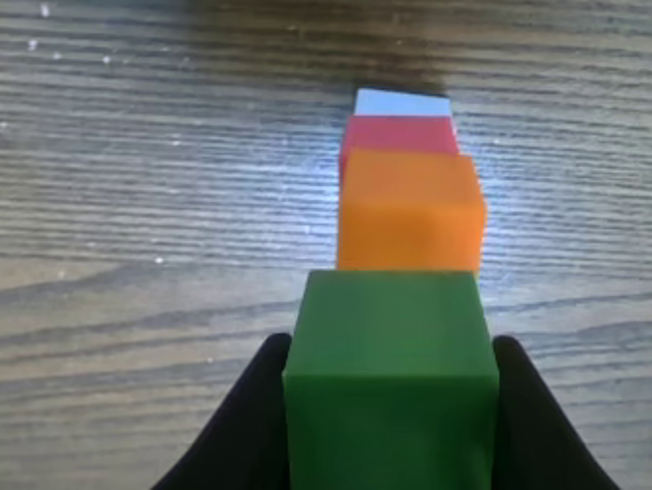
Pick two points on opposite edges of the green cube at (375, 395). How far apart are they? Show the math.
Physical size ≈ 2.6 cm
Endpoints: (284, 395), (496, 395)
Size in pixels = 496 − 284 = 212 px
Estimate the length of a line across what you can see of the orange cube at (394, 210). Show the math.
Physical size ≈ 2.6 cm
Endpoints: (339, 209), (484, 214)
Size in pixels = √((484 − 339)² + (214 − 209)²) = 145 px
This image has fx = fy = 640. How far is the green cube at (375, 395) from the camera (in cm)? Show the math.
Depth = focal length × physical size ÷ size in pixels = 640 × 2.6 ÷ 212 = 7.8 cm
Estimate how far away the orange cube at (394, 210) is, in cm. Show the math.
Depth = focal length × physical size ÷ size in pixels = 640 × 2.6 ÷ 145 = 11.5 cm
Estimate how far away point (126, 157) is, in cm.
19.1
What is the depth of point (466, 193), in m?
0.119
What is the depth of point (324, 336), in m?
0.086
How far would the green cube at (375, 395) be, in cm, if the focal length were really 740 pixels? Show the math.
Depth = focal length × physical size ÷ size in pixels = 740 × 2.6 ÷ 212 = 9.1 cm
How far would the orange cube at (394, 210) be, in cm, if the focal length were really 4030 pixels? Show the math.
Depth = focal length × physical size ÷ size in pixels = 4030 × 2.6 ÷ 145 = 72.3 cm
